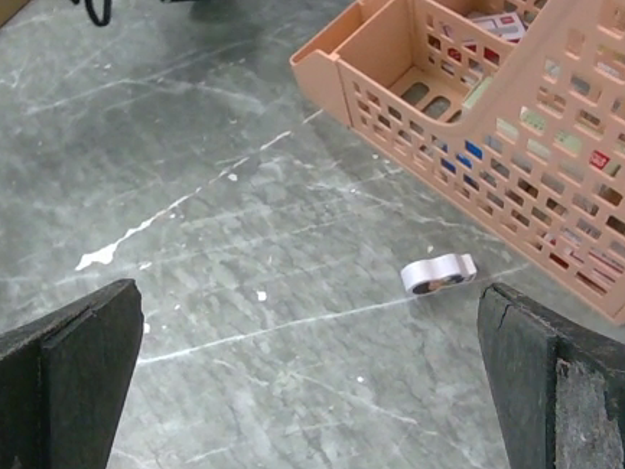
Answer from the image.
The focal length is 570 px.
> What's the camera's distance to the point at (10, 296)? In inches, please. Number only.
19.0
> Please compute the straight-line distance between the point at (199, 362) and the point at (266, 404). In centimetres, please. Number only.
6.1
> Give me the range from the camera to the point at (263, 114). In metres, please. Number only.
0.507
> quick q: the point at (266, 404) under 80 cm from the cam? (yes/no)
yes
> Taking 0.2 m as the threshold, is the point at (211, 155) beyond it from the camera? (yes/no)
yes
